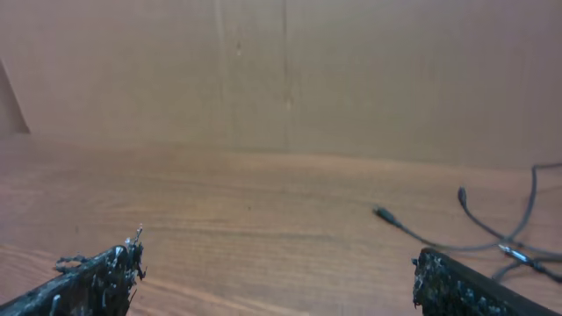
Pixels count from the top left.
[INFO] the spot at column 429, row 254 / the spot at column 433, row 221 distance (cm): 36.1
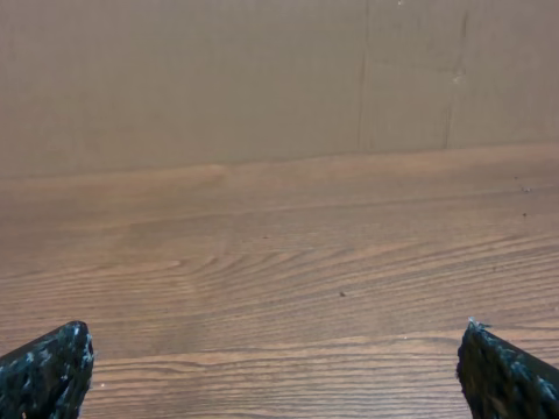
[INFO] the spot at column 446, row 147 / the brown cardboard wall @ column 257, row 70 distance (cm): 33.5
